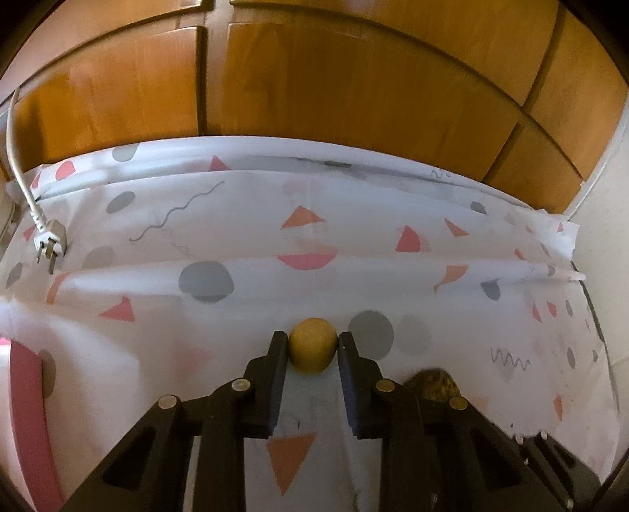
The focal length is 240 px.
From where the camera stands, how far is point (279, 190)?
0.637 ft

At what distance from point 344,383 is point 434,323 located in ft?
0.309

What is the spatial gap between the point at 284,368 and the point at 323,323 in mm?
29

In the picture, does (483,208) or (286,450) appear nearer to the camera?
(286,450)

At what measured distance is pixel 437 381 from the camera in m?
0.116

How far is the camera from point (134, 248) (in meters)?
0.137

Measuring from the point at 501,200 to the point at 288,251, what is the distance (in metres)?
0.347

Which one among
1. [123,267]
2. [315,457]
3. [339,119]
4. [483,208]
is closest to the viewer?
[315,457]

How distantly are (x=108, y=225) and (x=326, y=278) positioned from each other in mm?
179

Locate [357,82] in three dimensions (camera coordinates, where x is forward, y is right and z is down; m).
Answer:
(0.192, 0.042, -0.171)

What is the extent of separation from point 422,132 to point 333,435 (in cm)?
29.8

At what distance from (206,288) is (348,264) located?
8.0 cm

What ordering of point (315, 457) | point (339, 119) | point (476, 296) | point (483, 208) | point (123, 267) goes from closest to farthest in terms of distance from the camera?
point (315, 457) → point (123, 267) → point (476, 296) → point (339, 119) → point (483, 208)

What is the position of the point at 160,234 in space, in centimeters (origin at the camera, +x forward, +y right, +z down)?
(14.8, -10.9, -1.7)

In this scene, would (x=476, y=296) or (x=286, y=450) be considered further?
(x=476, y=296)

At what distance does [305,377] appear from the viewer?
0.116 m

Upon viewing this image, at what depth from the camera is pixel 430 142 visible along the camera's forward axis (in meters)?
0.250

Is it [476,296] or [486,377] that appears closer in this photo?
[486,377]

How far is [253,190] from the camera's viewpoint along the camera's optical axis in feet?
0.616

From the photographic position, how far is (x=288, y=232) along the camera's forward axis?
6.85 inches

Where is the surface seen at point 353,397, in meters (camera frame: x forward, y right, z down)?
(0.072, 0.013, 0.048)

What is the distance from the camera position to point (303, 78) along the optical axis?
0.185 metres

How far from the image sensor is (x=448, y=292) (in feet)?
0.545
